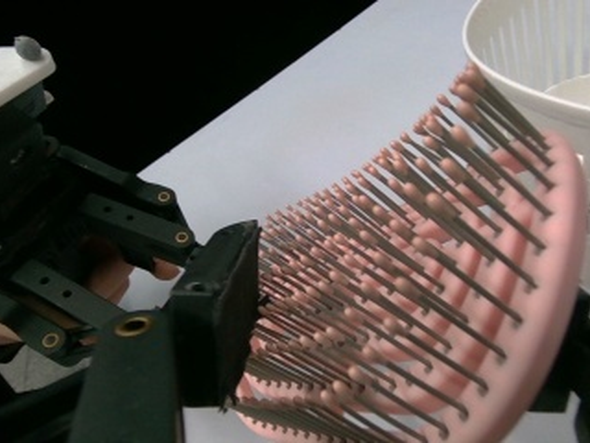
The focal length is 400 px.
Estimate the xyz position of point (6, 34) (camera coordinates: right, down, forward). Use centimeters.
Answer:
(-53.4, -34.8, 77.4)

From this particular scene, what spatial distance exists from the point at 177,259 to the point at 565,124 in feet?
0.488

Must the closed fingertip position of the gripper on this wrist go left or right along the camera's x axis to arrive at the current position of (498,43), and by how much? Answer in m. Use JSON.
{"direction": "right", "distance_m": 0.081}

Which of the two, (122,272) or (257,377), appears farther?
(122,272)

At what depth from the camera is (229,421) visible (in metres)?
0.213

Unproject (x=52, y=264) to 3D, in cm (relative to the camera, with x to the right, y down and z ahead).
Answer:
(-9.9, 1.8, 16.9)

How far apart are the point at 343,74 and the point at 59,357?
341mm

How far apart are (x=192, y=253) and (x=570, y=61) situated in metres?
0.217

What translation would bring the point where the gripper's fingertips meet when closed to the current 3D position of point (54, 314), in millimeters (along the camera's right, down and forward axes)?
(-103, 27, 39)

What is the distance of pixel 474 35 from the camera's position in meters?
0.164

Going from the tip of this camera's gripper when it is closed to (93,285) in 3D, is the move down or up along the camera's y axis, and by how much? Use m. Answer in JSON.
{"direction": "down", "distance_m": 0.025}

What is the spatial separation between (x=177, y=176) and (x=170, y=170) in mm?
20

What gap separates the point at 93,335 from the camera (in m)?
0.148

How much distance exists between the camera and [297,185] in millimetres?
314

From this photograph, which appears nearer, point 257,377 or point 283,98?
point 257,377

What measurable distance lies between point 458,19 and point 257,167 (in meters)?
0.230

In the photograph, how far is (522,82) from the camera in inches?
8.05

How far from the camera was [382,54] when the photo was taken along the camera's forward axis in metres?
0.383

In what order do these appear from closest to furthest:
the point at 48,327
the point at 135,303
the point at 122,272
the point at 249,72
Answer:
the point at 48,327, the point at 122,272, the point at 135,303, the point at 249,72

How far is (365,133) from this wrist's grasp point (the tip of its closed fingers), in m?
0.221

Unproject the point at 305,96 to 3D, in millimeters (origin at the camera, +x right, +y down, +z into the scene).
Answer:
(11, -124, 400)

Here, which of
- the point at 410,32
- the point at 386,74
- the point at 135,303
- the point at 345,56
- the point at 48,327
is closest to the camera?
the point at 48,327

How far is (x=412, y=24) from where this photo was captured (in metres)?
0.393

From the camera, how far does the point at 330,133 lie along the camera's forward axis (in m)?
0.338

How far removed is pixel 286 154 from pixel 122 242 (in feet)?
0.644

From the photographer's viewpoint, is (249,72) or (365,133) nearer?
(365,133)

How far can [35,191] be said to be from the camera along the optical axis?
16.3cm
